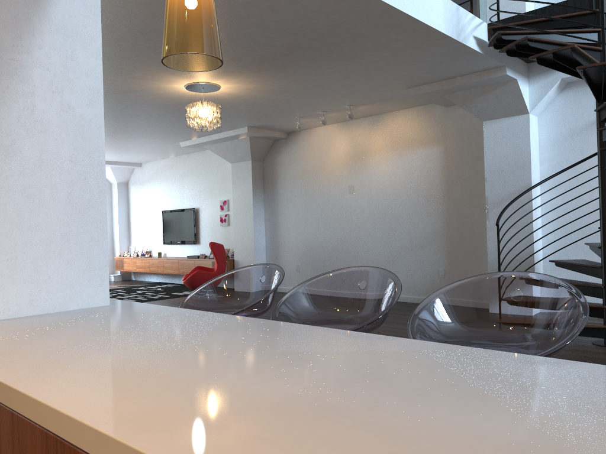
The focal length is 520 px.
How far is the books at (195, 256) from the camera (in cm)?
1158.9
